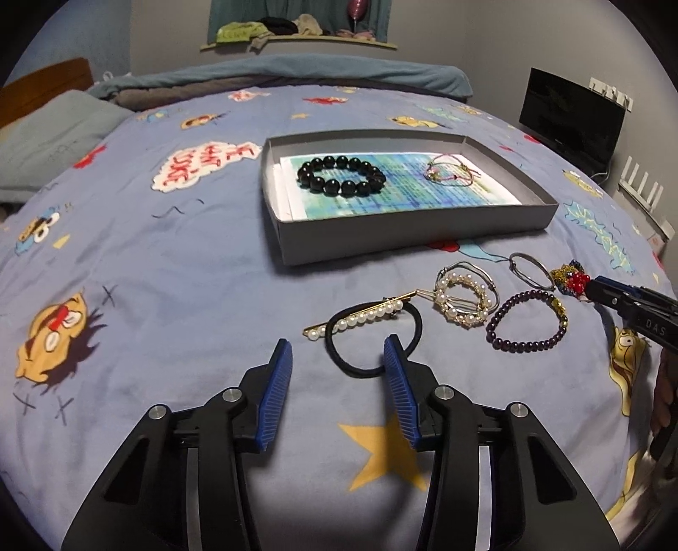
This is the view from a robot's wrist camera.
Question: Distance of the surface at x=249, y=263 from the lens? Use centimeters. Return JSON.
Answer: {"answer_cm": 17.5}

Question: closest to cam between the surface at x=294, y=245 and the surface at x=252, y=421? Return JSON.
Answer: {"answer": "surface at x=252, y=421"}

Question: The surface at x=219, y=134 is how far from the camera? Use centimeters. Return JSON.
Answer: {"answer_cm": 37.8}

Question: Can you tell if the surface at x=391, y=102 is more than 30 cm away from the camera? Return JSON.
Answer: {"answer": true}

Question: Let me know whether the surface at x=232, y=104 is farther from the camera than 120 cm. Return JSON.
Answer: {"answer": false}

